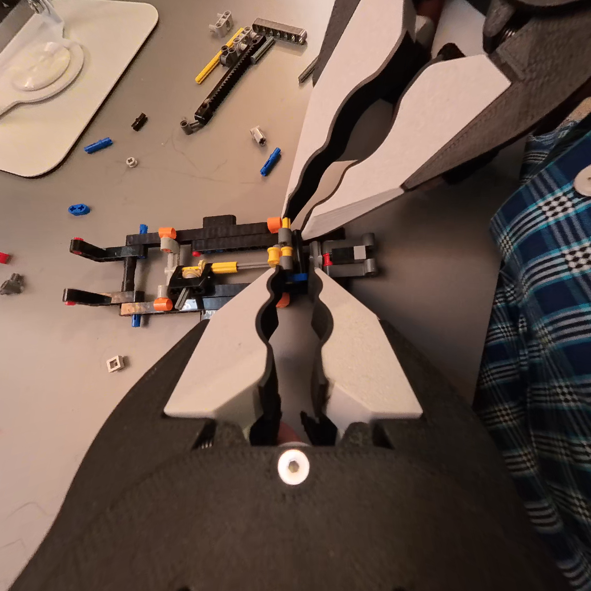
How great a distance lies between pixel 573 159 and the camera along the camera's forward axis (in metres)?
0.09

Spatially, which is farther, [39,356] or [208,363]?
[39,356]

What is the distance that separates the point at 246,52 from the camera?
0.22 metres

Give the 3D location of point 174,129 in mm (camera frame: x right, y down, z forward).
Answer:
(-105, -144, 215)

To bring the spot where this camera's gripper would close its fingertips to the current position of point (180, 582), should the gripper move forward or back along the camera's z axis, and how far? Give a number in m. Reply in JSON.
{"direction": "back", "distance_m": 0.115}

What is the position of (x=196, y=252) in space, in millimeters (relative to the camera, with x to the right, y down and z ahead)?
(-67, -29, 168)

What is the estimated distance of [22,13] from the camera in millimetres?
297

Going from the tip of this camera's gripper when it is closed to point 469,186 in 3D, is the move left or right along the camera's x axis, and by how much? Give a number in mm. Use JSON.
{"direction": "right", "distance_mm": 116}

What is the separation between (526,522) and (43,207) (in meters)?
0.32

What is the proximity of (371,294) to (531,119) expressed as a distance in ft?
0.32

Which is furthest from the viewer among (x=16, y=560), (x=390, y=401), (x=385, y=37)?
(x=16, y=560)

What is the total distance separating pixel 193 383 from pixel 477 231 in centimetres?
18.0

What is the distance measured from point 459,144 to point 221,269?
133 mm

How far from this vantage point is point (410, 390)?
68mm

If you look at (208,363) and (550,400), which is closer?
(208,363)

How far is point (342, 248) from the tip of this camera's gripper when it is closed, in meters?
0.03

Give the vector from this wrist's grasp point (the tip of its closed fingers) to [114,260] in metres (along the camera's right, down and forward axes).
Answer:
(-0.132, -0.010, 0.029)

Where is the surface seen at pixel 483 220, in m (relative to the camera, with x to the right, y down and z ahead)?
(0.120, -0.048, 0.159)

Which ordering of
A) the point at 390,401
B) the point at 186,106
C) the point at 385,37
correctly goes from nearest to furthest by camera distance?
1. the point at 390,401
2. the point at 385,37
3. the point at 186,106

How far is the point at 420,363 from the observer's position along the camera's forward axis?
0.250ft

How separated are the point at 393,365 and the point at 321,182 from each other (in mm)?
151

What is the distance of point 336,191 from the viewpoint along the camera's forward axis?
118 millimetres

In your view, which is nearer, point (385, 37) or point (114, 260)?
point (385, 37)

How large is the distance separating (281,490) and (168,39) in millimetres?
379

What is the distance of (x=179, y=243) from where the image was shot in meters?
0.17

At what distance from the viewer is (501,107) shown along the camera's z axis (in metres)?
0.08

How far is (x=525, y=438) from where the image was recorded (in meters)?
0.12
